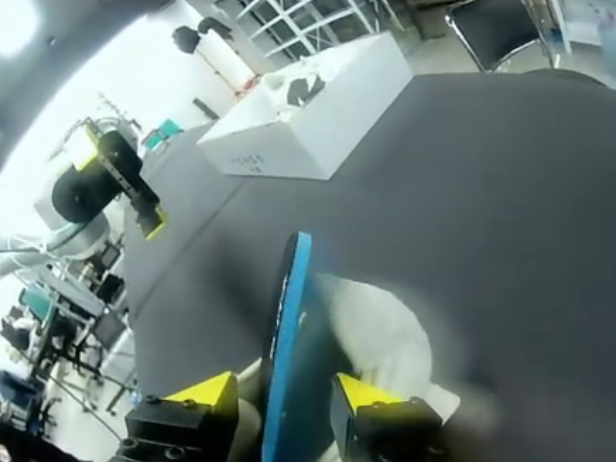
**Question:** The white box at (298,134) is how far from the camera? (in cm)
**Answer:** 35.8 cm.

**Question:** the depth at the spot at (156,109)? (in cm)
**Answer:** 393.2 cm.

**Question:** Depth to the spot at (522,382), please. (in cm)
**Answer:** 13.2 cm.

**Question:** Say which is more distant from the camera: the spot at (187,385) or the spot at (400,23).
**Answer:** The spot at (400,23).

